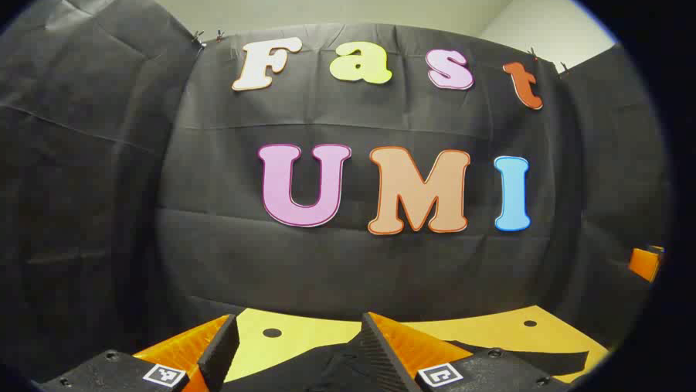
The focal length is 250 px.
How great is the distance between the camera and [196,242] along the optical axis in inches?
27.64

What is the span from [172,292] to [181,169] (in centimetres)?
53.5

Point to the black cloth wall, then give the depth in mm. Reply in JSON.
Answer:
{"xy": [349, 259], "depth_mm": 717}

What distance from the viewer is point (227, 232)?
2.361 ft

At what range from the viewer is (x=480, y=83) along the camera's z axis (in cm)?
77.6

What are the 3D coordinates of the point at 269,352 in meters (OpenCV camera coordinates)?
(-0.162, 0.415, 0.436)

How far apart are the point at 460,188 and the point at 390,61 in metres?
0.572

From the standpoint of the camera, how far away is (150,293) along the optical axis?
58.7 cm

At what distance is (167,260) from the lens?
67.7 cm

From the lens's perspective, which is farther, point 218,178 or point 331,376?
point 218,178

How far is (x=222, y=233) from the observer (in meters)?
0.718

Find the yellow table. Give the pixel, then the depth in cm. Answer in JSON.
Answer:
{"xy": [303, 328], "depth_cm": 57.8}

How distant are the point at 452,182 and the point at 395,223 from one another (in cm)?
24.4

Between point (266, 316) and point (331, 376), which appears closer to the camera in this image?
point (331, 376)

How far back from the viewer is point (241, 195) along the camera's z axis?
74.6 cm

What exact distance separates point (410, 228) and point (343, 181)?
0.860 ft

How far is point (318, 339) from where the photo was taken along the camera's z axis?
0.537 metres

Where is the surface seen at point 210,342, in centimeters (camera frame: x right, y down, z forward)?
(-6.3, 8.3, 8.5)

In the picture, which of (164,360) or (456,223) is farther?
(456,223)
